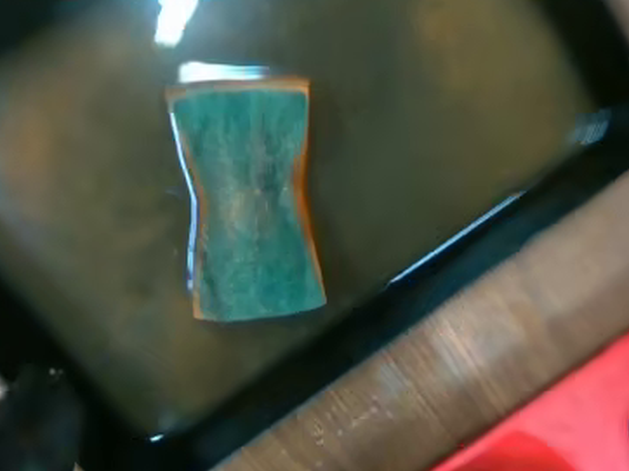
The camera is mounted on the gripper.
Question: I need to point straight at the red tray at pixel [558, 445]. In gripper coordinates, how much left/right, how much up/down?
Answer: Move the gripper 10.2 cm right and 15.9 cm down.

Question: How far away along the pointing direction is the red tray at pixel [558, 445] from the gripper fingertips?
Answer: Roughly 12.8 cm.

